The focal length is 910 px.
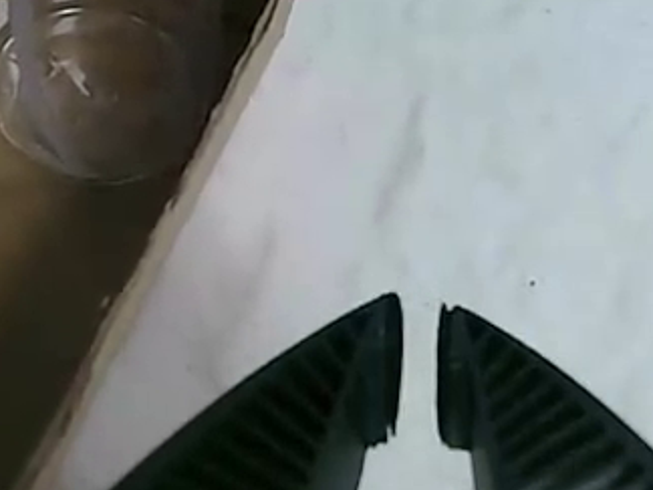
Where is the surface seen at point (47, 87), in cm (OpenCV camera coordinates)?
(-5.3, -3.1, 18.7)

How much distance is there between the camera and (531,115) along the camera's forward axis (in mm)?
221

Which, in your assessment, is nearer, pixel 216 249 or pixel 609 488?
pixel 609 488

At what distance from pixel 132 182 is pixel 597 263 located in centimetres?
10.4

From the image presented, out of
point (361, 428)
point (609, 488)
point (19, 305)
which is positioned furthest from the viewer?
point (19, 305)

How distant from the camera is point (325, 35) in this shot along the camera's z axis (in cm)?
21.8

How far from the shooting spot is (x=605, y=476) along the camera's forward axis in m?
0.094

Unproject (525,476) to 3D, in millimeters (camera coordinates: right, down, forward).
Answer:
(21, 25, 96)

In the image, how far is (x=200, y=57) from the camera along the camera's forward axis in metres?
0.194

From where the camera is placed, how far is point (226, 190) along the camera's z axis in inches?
7.71

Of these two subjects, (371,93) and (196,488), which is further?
(371,93)

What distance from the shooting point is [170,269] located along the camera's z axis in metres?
0.186

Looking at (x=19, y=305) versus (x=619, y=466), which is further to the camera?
(x=19, y=305)

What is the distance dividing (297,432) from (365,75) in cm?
12.5

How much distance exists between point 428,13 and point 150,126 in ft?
0.260

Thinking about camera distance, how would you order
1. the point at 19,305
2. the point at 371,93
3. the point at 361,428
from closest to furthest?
the point at 361,428 < the point at 19,305 < the point at 371,93

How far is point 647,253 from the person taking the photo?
21.1cm

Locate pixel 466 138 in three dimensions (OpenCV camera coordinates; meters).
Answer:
(0.033, -0.026, 0.214)

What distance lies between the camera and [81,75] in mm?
191

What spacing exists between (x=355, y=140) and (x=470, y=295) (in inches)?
1.74

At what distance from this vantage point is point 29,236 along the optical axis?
0.591 ft

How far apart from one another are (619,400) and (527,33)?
0.324 ft

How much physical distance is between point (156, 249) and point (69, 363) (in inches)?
1.63
